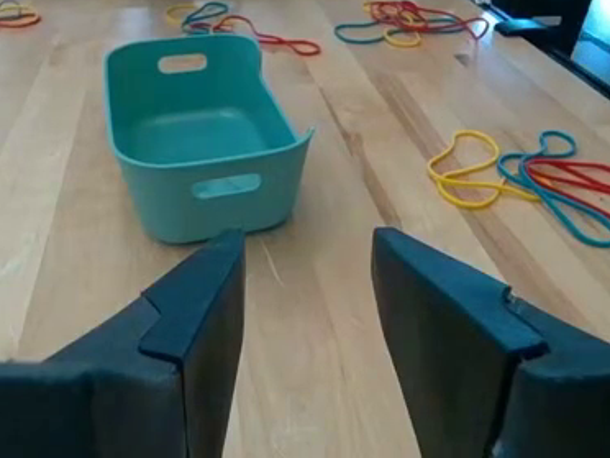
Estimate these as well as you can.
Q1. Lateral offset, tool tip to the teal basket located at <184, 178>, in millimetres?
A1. left: 47 mm

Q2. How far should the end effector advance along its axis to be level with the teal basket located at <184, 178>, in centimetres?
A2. 13.4 cm

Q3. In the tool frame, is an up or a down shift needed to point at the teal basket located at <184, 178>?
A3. down

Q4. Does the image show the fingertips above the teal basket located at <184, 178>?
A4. no

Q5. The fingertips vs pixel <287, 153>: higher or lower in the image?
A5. lower

